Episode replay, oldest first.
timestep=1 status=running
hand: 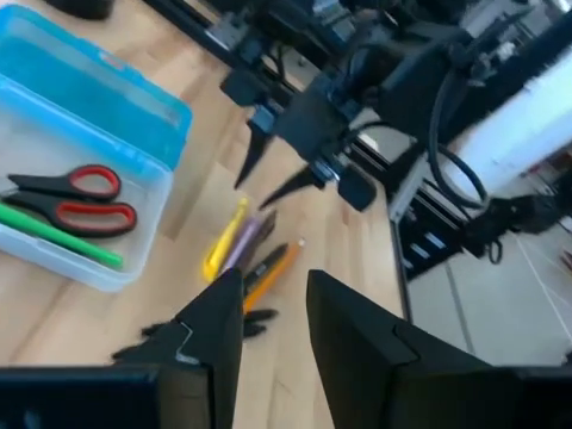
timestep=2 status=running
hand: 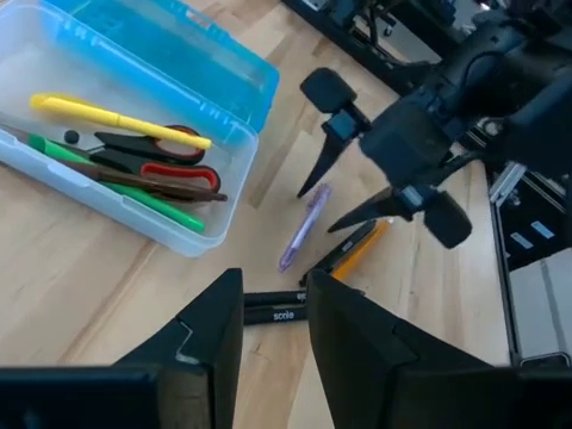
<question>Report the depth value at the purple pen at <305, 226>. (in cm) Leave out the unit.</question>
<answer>36.3</answer>
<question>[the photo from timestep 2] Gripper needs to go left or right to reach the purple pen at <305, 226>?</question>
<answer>right</answer>
